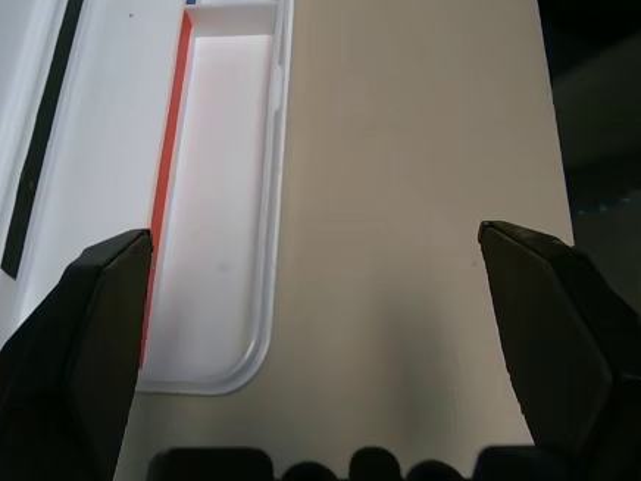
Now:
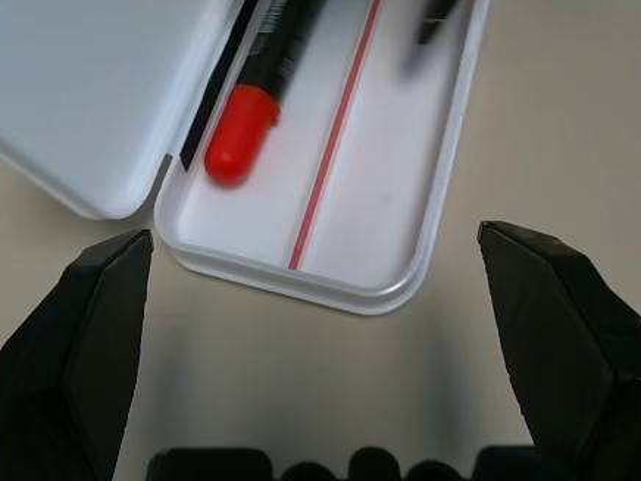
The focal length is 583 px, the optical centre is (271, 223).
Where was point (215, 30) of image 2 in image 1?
[16, 128]
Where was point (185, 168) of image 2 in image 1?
[13, 276]
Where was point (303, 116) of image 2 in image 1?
[126, 197]
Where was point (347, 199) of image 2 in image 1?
[183, 276]
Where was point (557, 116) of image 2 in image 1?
[369, 154]
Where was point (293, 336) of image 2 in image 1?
[152, 428]
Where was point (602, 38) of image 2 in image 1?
[397, 71]
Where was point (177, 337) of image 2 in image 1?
hidden
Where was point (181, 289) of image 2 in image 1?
hidden
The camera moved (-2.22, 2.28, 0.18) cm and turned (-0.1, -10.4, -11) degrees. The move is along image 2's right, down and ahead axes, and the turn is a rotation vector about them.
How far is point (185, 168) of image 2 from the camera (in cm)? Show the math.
Same point in image 1: (13, 276)
Lens distortion: small
Corrected for the turn = (13, 276) rotated by (0.1, 10.4, 11) degrees = (126, 234)
Parallax in y = 234 - 168 = 66 px
Pixels from centre = 234 - 223 = 11 px
Depth = (focal length · move down - pixels from centre · move ahead) / parallax = (583 · 2.28 - 11 · 0.18) / 66 = (1329.24 - 1.98) / 66 = 1327.26 / 66 = 20.1 cm
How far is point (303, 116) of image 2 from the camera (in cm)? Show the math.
Same point in image 1: (126, 197)
Lens distortion: small
Corrected for the turn = (126, 197) rotated by (0.1, 10.4, 11) degrees = (241, 180)
Parallax in y = 180 - 116 = 64 px
Pixels from centre = 180 - 223 = -43 px
Depth = (focal length · move down - pixels from centre · move ahead) / parallax = (583 · 2.28 - (-43) · 0.18) / 64 = (1329.24 - (-7.74)) / 64 = 1336.98 / 64 = 20.9 cm
